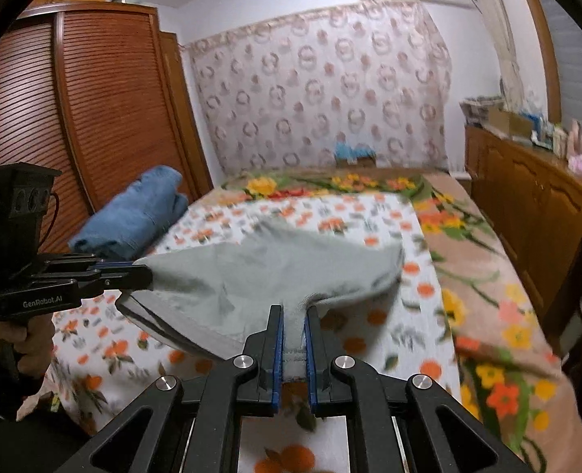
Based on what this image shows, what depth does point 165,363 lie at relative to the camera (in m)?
0.224

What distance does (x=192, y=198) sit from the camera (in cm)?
162.7

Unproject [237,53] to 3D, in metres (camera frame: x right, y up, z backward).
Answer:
(-0.433, 1.593, -1.866)

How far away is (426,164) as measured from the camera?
6.239ft

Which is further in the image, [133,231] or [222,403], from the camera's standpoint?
[133,231]

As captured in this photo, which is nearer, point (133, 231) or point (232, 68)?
point (133, 231)

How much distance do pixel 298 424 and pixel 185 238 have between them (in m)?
0.399

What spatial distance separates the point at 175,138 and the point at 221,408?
1679 millimetres

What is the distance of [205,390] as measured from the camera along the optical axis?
0.062 metres

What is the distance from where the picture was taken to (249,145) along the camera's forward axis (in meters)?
2.150

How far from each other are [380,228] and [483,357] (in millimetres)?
336

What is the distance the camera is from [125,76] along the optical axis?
3.252 feet

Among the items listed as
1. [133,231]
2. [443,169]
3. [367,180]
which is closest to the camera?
[133,231]

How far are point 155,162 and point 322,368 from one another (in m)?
1.472

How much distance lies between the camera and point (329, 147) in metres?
2.038

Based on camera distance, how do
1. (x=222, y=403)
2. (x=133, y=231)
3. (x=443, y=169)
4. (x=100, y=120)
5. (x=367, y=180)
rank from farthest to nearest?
(x=443, y=169) → (x=367, y=180) → (x=100, y=120) → (x=133, y=231) → (x=222, y=403)

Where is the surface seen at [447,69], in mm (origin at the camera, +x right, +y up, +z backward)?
(1259, 1386, -1572)

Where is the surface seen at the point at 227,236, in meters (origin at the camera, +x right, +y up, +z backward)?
(-0.103, 0.001, -0.430)

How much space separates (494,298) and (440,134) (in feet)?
5.801

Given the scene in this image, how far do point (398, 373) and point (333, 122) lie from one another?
6.805 feet

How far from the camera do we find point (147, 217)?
472 mm

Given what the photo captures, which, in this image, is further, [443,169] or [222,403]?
[443,169]

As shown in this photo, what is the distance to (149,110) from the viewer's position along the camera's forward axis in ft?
3.971
